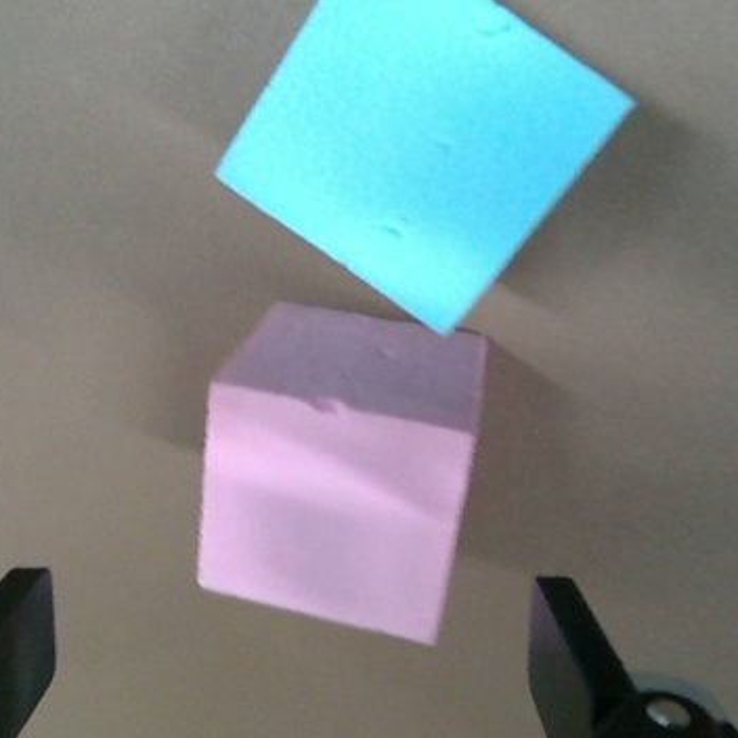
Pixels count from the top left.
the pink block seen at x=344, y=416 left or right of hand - Right.
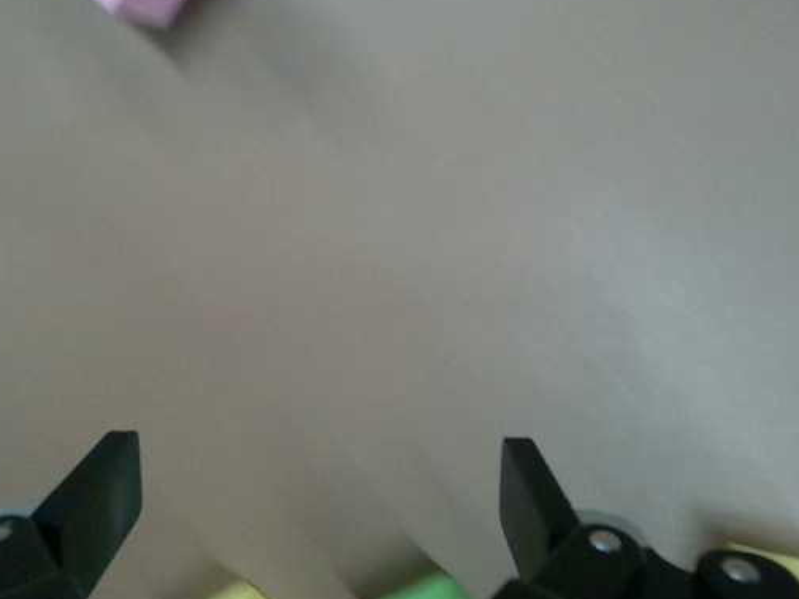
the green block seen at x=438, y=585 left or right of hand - Right.
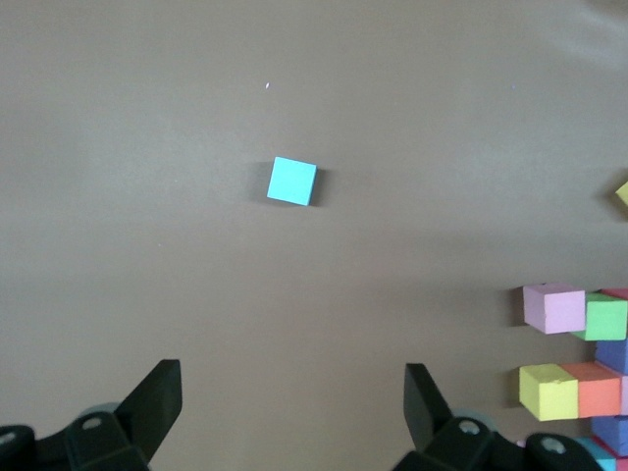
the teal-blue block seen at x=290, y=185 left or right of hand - Left.
